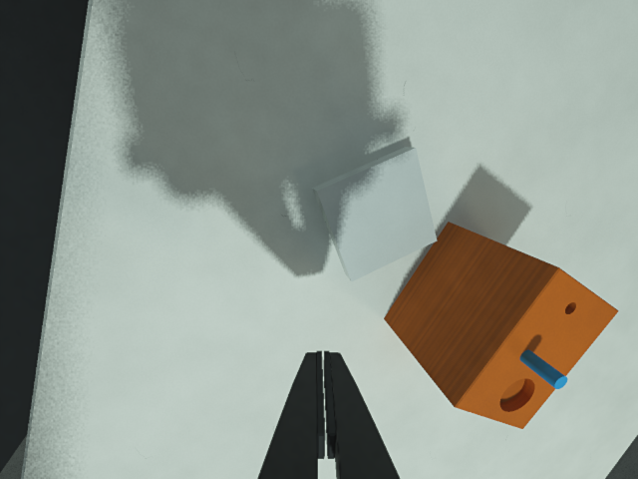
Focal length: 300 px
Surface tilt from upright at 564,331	90°
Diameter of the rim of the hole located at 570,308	0.6 cm
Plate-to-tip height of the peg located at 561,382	1.5 cm
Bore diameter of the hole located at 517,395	1.8 cm
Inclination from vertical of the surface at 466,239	0°
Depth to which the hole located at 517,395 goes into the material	0.5 cm
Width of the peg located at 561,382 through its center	0.6 cm
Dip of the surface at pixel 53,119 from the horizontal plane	90°
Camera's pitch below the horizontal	66°
